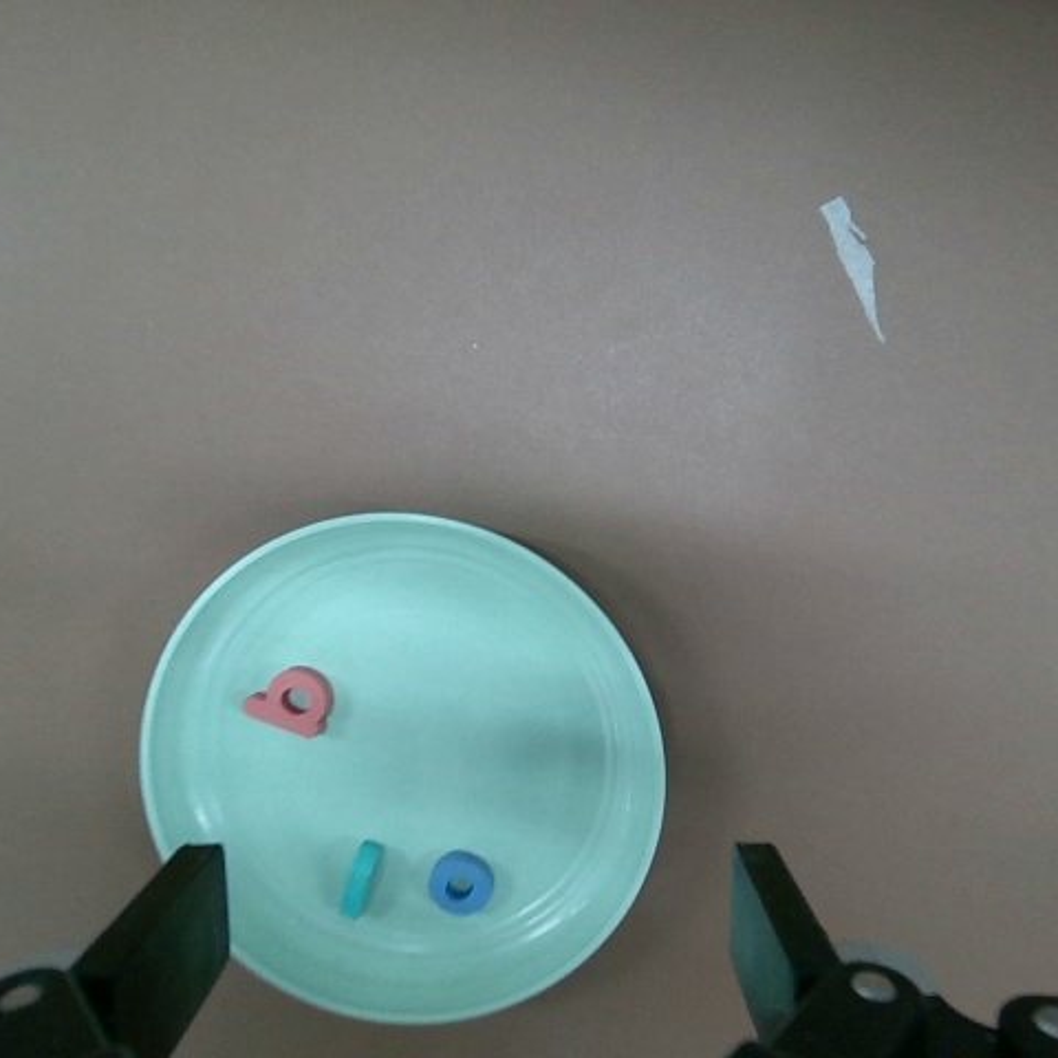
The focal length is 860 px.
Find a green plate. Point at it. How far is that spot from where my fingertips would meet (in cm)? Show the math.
Where the fingertips would meet: pixel (482, 861), depth ≈ 16.4 cm
Green plate: pixel (492, 732), depth ≈ 33.6 cm
Ahead = object depth - fingertip depth = 33.6 - 16.4 = 17.2 cm
Right of the fingertips ≈ -0.7 cm
Down from the fingertips ≈ 1.4 cm
Distance = sqrt(ahead^2 + right^2 + down^2) = sqrt(17.2^2 + (-0.7)^2 + 1.4^2) = 17.3 cm
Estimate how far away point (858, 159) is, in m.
0.31
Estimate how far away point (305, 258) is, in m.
0.33
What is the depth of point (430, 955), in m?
0.34
